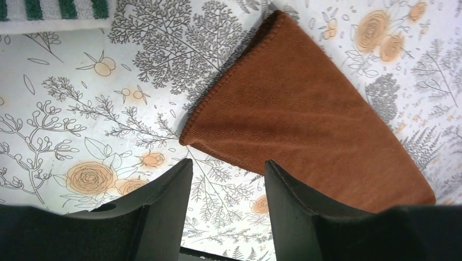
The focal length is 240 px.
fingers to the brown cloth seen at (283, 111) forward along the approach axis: 9 centimeters
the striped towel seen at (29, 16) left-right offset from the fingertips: 11 centimeters left
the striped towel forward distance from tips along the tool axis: 5 centimeters
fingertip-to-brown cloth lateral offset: 5 centimeters right
